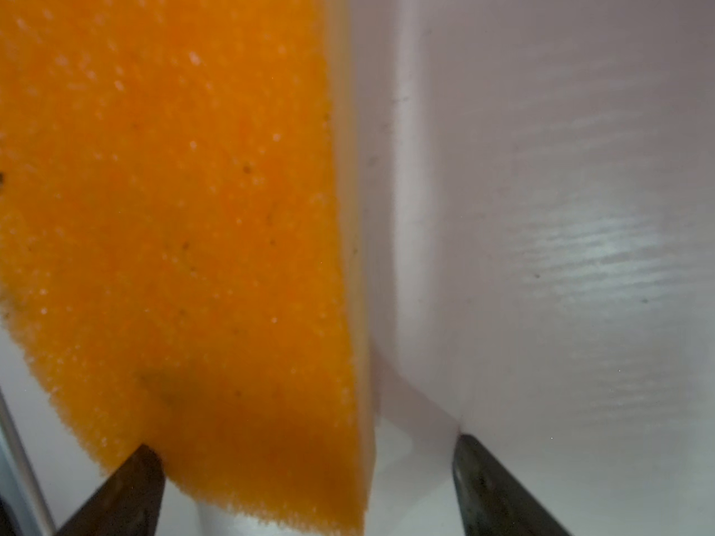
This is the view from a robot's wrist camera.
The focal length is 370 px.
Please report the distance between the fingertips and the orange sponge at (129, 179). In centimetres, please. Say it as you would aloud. Seven centimetres.
